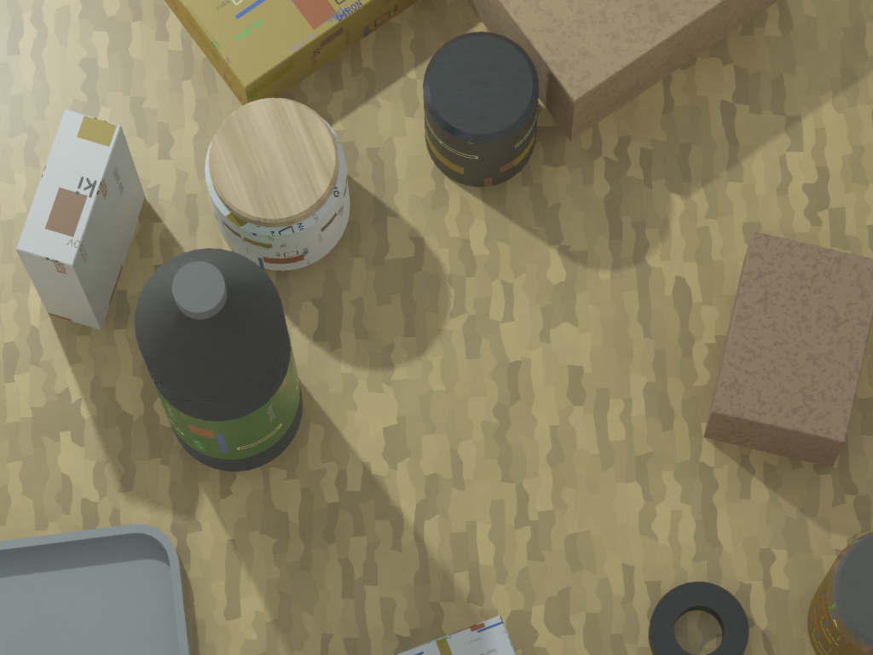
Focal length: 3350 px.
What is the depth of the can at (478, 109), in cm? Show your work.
Real size ~ 7.2 cm
Endpoints: (424, 109), (537, 109)
Apparent size = 537 - 424 = 113 px
Depth = focal length * real size / apparent size = 3350 * 7.2 / 113 = 213.5 cm
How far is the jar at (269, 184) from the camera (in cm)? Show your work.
Real size ~ 8.8 cm
Endpoints: (209, 192), (346, 175)
Apparent size = sqrt((346 - 209)**2 + (192 - 175)**2) = 138 px
Depth = focal length * real size / apparent size = 3350 * 8.8 / 138 = 213.6 cm
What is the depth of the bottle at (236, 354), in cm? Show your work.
Real size ~ 8.5 cm
Endpoints: (153, 382), (289, 337)
Apparent size = sqrt((289 - 153)**2 + (382 - 337)**2) = 143 px
Depth = focal length * real size / apparent size = 3350 * 8.5 / 143 = 199.1 cm
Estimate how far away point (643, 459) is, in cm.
218.7
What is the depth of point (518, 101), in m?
2.131
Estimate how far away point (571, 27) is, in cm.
216.6
